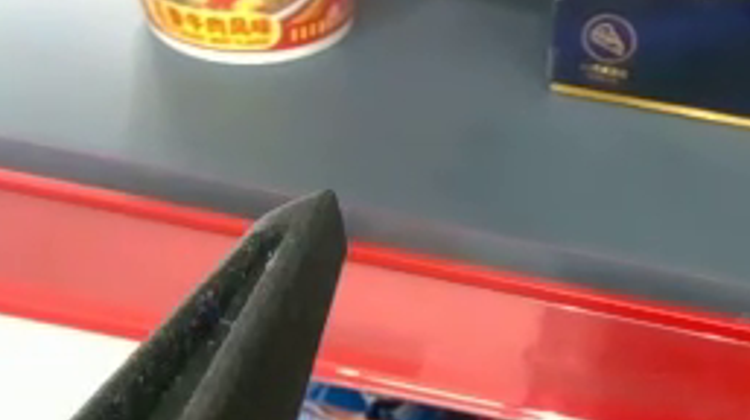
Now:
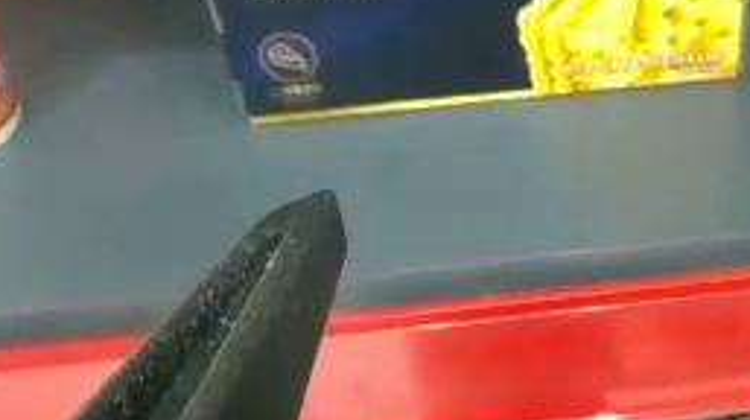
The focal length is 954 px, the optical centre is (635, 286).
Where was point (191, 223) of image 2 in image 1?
[483, 165]
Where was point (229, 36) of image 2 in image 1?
[563, 5]
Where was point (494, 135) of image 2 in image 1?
out of view
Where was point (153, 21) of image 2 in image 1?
out of view
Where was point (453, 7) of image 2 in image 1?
out of view
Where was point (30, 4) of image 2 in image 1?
out of view
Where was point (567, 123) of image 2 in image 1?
out of view
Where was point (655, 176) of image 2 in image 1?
out of view
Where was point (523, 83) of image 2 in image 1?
out of view
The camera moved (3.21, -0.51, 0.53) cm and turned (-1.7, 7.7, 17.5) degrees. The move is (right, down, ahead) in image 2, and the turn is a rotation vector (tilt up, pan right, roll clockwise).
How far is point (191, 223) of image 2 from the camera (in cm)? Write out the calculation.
In image 1: (483, 165)
Lens distortion: small
Without the rotation = (483, 165) rotated by (1.7, -7.7, -17.5) degrees = (314, 205)
Shift in x = 314 - 191 = 123 px
Pixels from centre = 314 - 635 = -321 px
Depth = (focal length × move right - pixels from centre × move ahead) / shift = (954 × 3.21 - (-321) × 0.53) / 123 = (3062.34 - (-170.13)) / 123 = 3232.47 / 123 = 26.3 cm
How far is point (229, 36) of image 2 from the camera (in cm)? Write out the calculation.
In image 1: (563, 5)
Lens distortion: small
Without the rotation = (563, 5) rotated by (1.7, -7.7, -17.5) degrees = (343, 23)
Shift in x = 343 - 229 = 114 px
Pixels from centre = 343 - 635 = -292 px
Depth = (focal length × move right - pixels from centre × move ahead) / shift = (954 × 3.21 - (-292) × 0.53) / 114 = (3062.34 - (-154.76)) / 114 = 3217.1 / 114 = 28.2 cm
